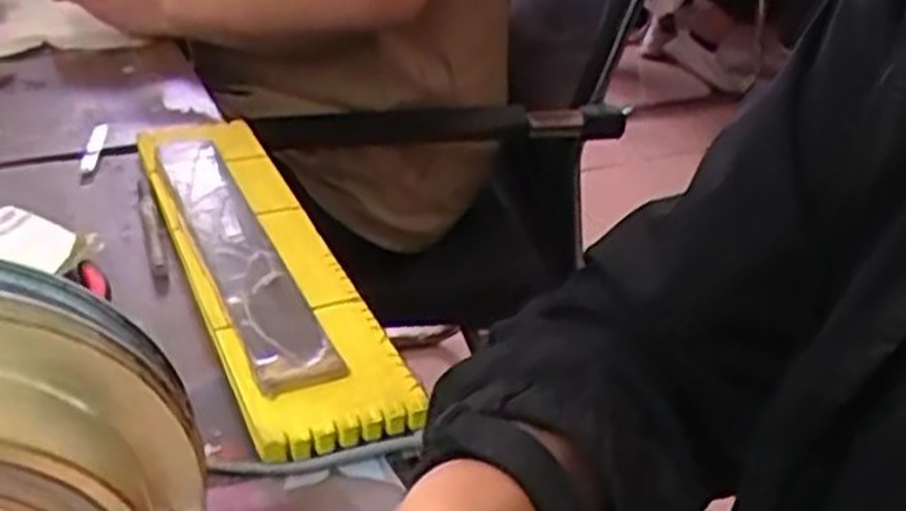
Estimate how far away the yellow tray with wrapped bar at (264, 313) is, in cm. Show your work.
Edges: (220, 122), (353, 446)
Actual size: about 20.0 cm
Apparent size = sqrt((353 - 220)^2 + (446 - 122)^2) = 350 px
Focal length: about 930 px
Depth = focal length * actual size / apparent size = 930 * 20.0 / 350 = 53.1 cm
